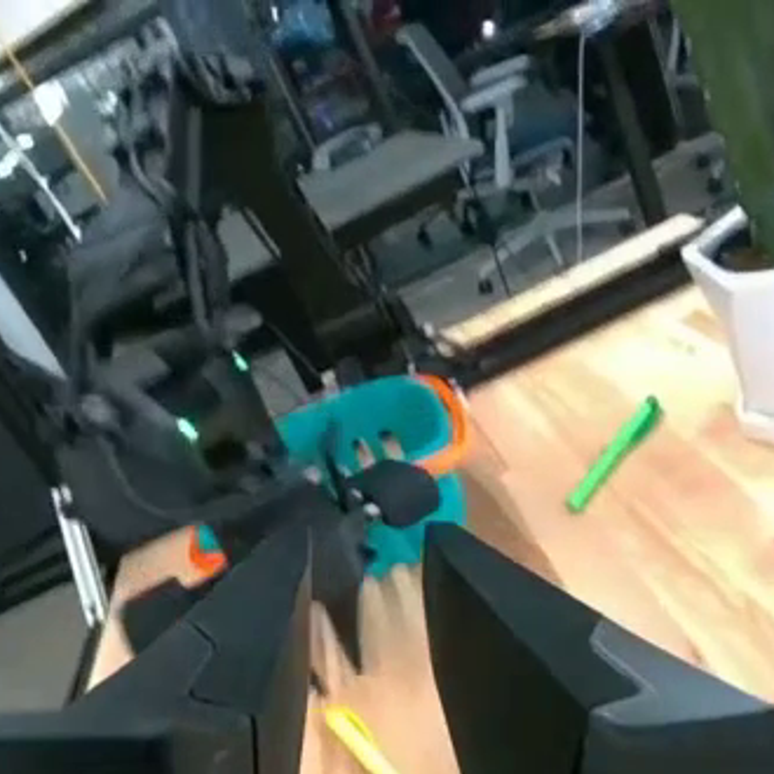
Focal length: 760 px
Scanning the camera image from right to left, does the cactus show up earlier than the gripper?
yes

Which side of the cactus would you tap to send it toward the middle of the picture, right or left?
right

